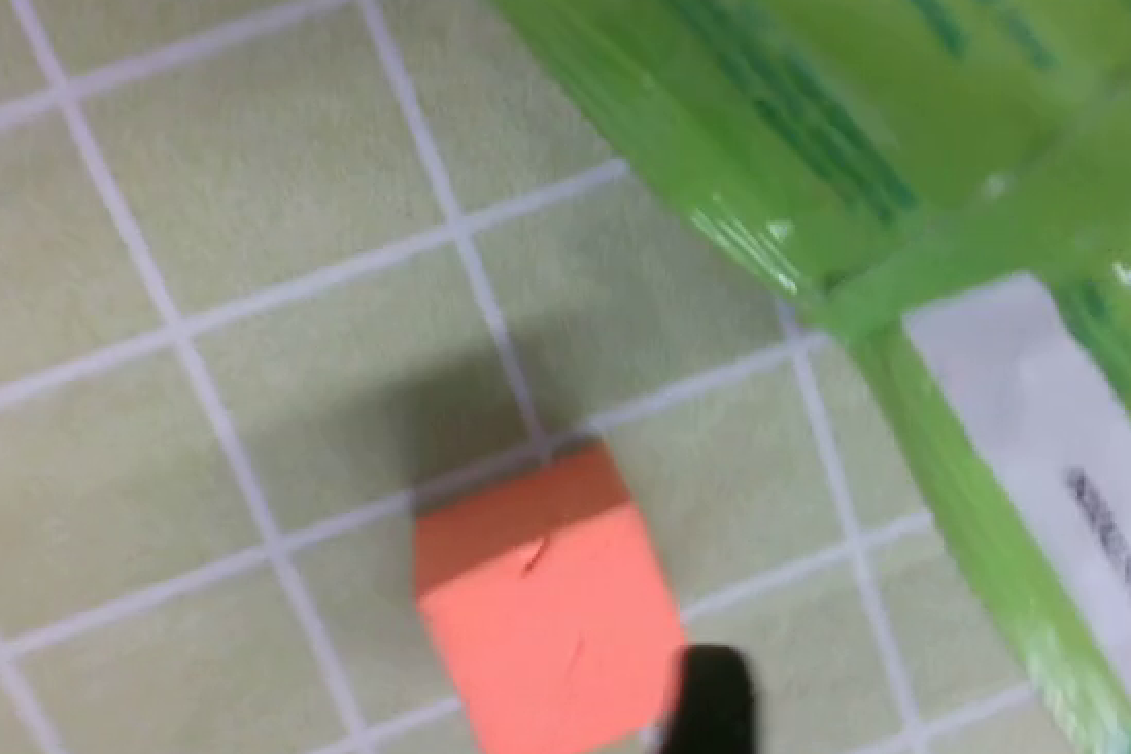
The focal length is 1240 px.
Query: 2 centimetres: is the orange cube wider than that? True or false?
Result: True
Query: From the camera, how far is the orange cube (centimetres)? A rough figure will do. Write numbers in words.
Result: Nineteen centimetres
